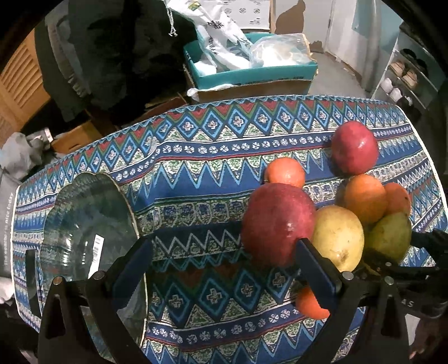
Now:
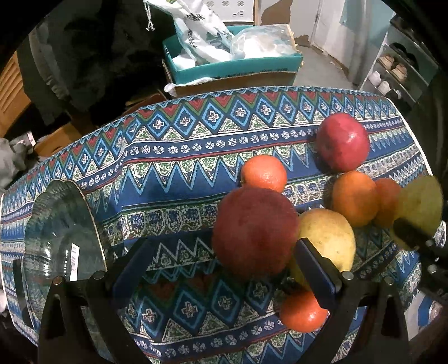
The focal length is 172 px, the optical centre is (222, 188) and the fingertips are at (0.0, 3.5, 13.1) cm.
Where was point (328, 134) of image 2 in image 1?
[342, 141]
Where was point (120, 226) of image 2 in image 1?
[150, 217]
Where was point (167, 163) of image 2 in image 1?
[198, 161]
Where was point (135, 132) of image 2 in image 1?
[166, 132]
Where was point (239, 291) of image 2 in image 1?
[261, 280]
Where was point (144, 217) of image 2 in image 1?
[176, 209]
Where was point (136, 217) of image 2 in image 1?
[168, 209]
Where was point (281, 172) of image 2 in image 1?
[300, 173]
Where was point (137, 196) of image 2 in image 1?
[169, 191]
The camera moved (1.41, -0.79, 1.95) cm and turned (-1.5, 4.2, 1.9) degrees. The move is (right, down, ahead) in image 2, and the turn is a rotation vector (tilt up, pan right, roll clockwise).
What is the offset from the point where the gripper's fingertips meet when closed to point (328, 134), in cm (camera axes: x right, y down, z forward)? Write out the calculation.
In image 1: (342, 141)
Lens distortion: too large to triangulate
Depth by eye ~ 15.3 cm
Right of the camera ~ 11.4 cm
Down from the camera ~ -5.8 cm
Offset = (right, down, depth) - fingertips = (11.4, -5.8, 15.3) - (0.0, 3.5, 13.1) = (11.4, -9.3, 2.2) cm
Between the fingers? no
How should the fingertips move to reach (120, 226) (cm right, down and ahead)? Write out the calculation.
In image 1: (150, 217)
Lens distortion: too large to triangulate
Depth by eye ~ 14.9 cm
Right of the camera ~ -10.4 cm
Down from the camera ~ 3.8 cm
Offset = (right, down, depth) - fingertips = (-10.4, 3.8, 14.9) - (0.0, 3.5, 13.1) = (-10.4, 0.3, 1.8) cm
Between the fingers? no
